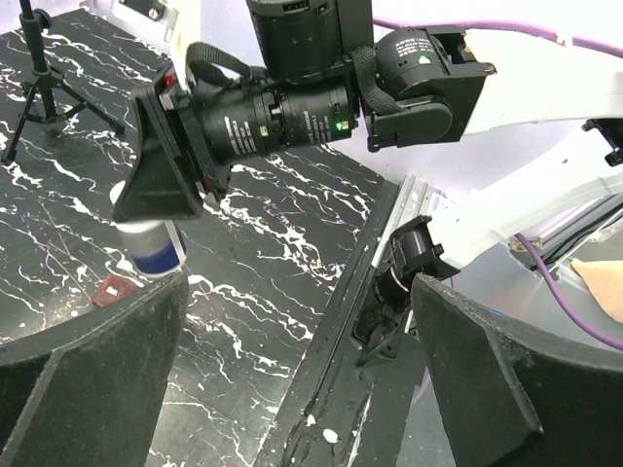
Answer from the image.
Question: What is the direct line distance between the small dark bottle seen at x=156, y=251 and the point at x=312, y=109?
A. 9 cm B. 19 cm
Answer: B. 19 cm

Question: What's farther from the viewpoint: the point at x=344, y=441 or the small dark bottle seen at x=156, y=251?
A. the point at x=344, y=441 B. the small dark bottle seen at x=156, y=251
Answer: A. the point at x=344, y=441

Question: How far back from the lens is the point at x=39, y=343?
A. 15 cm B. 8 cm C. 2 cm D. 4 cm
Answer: B. 8 cm

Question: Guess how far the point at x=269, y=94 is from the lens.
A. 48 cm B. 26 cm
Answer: B. 26 cm

